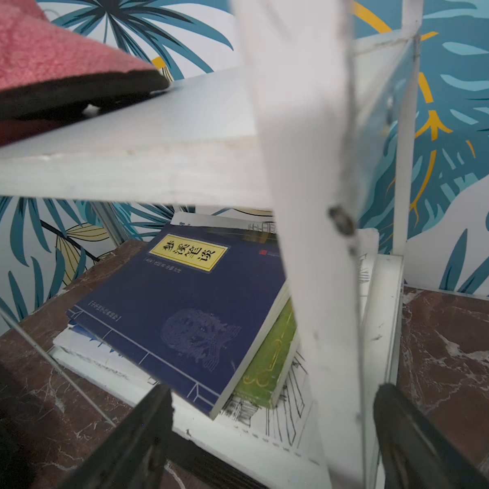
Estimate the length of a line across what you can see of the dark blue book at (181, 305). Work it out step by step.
Actual size: about 14.6 cm
Endpoints: (140, 366), (234, 229)
Size in pixels = sqrt((234 - 140)^2 + (366 - 229)^2) = 166 px
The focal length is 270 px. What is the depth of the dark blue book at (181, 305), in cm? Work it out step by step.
Depth = focal length * actual size / size in pixels = 270 * 14.6 / 166 = 23.7 cm
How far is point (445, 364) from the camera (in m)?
0.353
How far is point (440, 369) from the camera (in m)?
0.350
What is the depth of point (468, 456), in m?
0.279
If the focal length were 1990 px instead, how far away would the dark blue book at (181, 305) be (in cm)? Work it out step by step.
Depth = focal length * actual size / size in pixels = 1990 * 14.6 / 166 = 175.0 cm
